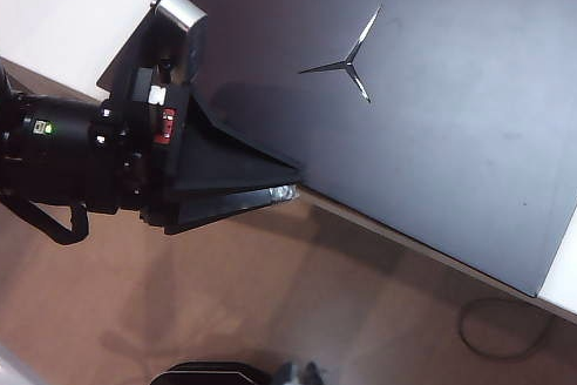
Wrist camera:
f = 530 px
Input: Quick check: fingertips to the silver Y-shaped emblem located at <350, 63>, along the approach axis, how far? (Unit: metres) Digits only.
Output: 0.311
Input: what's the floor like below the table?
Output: It's a brownish floor with soft shadows on it.
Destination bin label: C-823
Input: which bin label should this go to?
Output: C-823
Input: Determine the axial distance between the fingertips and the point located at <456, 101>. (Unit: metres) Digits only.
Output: 0.273
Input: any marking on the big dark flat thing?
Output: Yes, it has a shiny silver three-pointed emblem.
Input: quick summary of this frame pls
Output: A black robotic gripper is at the edge of a dark flat panel with a silver emblem, on a white table above a brownish floor.
